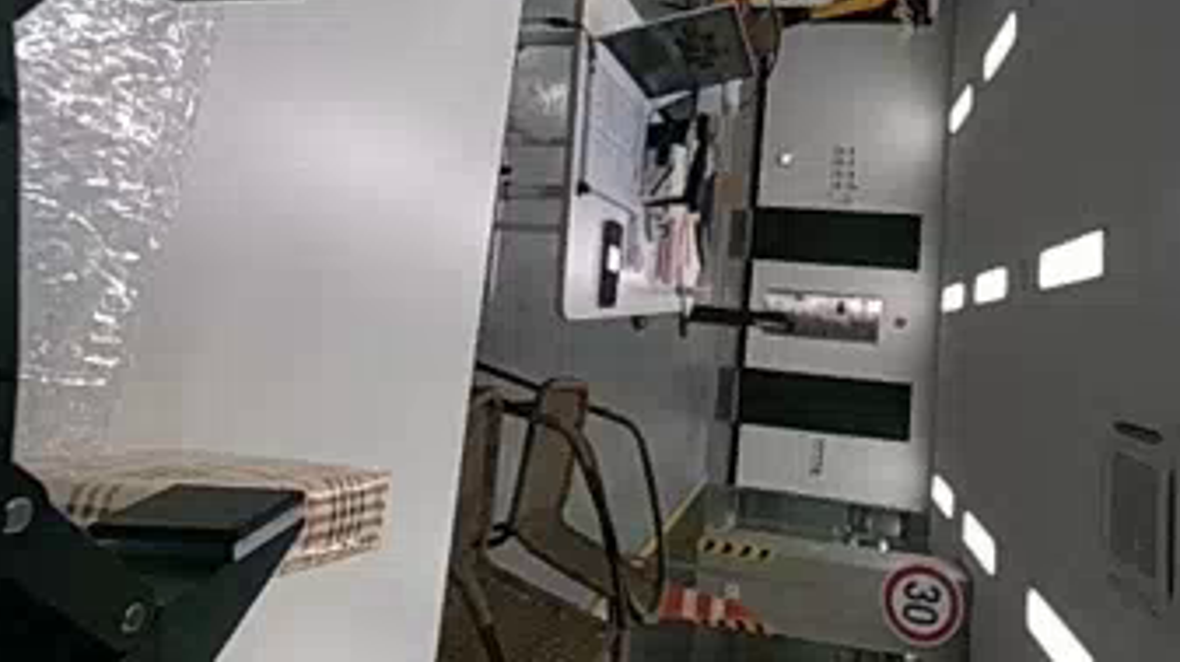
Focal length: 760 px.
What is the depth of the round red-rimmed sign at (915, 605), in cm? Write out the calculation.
Actual span ≈ 45.0 cm
Edge pixels: (884, 605), (964, 605)
Apparent span = 964 - 884 = 80 px
Distance = focal length * actual span / apparent span = 760 * 45.0 / 80 = 427.5 cm
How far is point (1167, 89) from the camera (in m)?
3.825
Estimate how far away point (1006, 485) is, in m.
6.138
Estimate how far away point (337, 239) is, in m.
0.447
